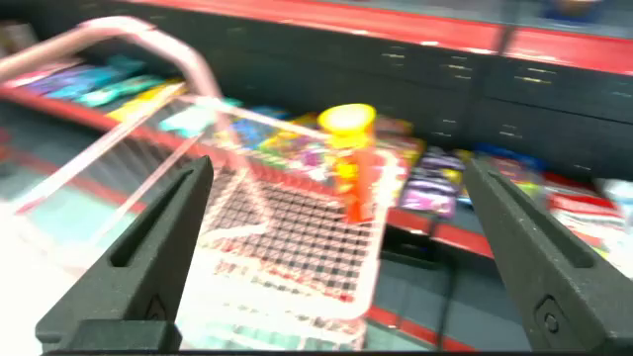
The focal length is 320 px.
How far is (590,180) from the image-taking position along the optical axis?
2.658 ft

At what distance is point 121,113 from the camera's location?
1.102 m

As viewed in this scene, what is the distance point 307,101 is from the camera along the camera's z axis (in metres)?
1.010

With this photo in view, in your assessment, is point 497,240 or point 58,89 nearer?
point 497,240

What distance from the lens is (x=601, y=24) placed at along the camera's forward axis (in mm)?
420

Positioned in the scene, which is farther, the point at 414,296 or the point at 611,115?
the point at 414,296

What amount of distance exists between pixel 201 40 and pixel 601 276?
115.8 centimetres

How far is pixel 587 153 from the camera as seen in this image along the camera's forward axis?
0.777m

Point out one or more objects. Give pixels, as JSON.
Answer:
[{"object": "cart", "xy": [297, 237]}]

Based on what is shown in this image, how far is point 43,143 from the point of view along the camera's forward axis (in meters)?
1.754

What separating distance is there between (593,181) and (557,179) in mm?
89

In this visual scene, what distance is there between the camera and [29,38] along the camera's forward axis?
4.621ft

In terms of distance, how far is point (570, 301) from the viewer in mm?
71

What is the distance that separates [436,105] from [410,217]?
32.7 centimetres

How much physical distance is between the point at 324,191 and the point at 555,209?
1.680 ft

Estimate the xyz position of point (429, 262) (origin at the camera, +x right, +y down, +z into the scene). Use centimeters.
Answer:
(36.8, 25.2, 104.0)

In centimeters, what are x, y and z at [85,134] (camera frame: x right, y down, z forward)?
(-129.2, -28.1, 178.6)

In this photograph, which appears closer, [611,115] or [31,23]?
[611,115]
